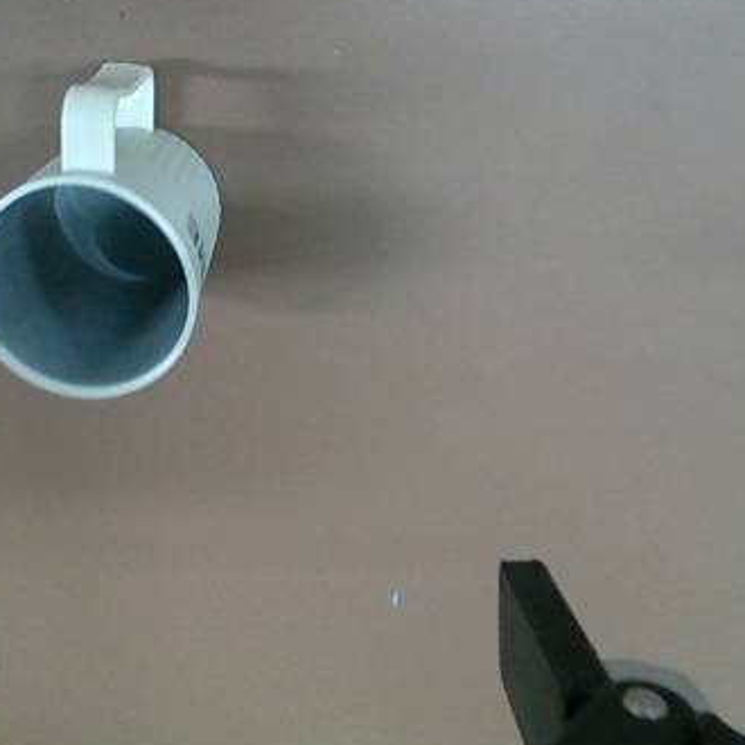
Describe the move, relative to the hand, that would put the fingertips at the cup. Answer in millimetres. Number only. Count left and up and forward as positive.
Answer:
[85, 27, 232]
